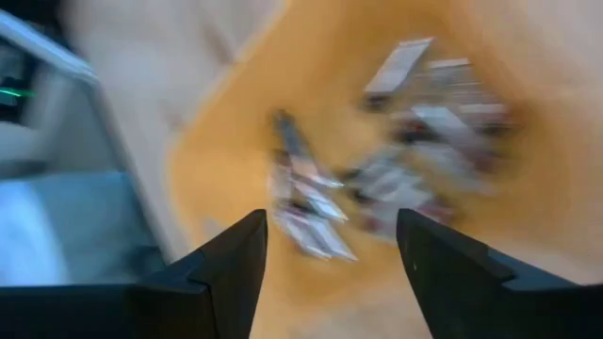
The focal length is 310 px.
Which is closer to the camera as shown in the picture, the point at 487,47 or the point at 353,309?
the point at 487,47

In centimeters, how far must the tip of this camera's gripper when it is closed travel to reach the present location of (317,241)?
14.1

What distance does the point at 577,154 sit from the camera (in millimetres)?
148

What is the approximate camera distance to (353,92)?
8.32 inches

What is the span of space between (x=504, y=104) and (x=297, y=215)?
0.531 ft

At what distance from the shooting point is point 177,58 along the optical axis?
32.1 cm

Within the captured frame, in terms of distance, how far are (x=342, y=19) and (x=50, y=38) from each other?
430 mm

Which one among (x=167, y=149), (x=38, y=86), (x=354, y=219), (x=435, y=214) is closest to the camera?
(x=435, y=214)

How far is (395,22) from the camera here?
189 millimetres

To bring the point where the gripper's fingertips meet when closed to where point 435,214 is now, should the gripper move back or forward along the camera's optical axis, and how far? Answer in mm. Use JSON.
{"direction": "forward", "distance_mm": 81}

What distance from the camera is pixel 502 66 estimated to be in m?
0.160

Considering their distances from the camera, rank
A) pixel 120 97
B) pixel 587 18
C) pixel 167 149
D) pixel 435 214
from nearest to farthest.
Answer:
pixel 587 18 < pixel 435 214 < pixel 167 149 < pixel 120 97

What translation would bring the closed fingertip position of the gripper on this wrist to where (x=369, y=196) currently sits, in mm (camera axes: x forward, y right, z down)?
(105, 35, 0)

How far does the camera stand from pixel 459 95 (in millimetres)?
174

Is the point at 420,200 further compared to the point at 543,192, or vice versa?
the point at 420,200

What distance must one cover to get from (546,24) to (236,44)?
8.61 inches

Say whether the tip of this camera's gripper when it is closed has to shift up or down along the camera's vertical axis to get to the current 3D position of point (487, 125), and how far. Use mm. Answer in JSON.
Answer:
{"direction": "up", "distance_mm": 43}

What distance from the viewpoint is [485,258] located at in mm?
68

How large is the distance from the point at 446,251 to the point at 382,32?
0.161 meters

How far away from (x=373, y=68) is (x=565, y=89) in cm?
10.1

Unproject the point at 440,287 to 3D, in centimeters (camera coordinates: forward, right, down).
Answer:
(7.8, 3.5, 3.0)

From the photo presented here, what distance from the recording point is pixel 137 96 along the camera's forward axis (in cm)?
38.0

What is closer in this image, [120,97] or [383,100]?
[383,100]

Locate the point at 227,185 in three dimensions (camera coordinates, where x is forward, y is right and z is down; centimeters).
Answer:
(28.9, -7.3, 1.5)

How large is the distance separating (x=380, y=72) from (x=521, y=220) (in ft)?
0.390

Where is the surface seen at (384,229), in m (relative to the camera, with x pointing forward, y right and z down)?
(0.211, 0.055, 0.041)

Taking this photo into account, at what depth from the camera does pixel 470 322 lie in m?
0.067
